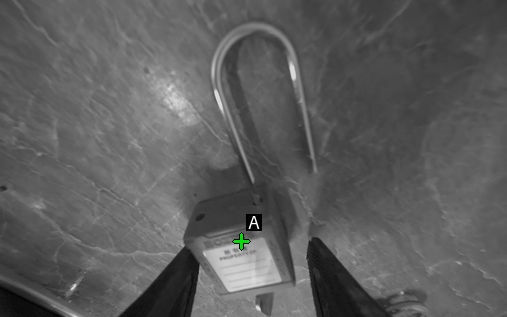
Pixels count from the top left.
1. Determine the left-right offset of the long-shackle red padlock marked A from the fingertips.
Left by 0.4 cm.
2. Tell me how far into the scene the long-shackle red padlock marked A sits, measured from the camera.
7.1 cm.
